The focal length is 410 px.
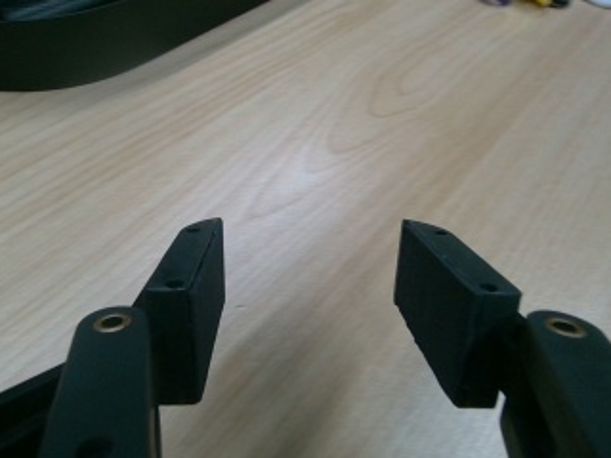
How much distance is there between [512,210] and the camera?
0.162m

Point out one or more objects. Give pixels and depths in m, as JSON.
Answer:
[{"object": "black oval tray", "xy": [39, 52], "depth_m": 0.151}]

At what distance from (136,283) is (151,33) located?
0.377 ft

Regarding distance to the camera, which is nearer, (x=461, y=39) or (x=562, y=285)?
(x=562, y=285)

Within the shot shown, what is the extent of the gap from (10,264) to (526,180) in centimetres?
18.9

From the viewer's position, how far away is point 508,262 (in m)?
0.148

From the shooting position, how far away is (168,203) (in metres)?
0.142

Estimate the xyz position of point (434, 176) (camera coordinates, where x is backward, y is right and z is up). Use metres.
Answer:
(-0.166, 0.050, 0.021)

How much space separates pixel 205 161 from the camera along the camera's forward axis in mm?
155

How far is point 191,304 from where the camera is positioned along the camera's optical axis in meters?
0.070

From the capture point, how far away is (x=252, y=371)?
11.5 cm

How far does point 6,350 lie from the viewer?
0.107 metres

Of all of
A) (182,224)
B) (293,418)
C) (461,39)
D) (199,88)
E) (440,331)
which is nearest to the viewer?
(440,331)

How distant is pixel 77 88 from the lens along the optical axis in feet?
0.550

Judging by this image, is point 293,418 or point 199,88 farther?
point 199,88

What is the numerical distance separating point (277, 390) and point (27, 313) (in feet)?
0.249

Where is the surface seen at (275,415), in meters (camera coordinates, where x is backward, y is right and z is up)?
(-0.109, -0.008, -0.050)

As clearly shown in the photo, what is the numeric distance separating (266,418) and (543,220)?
0.406ft
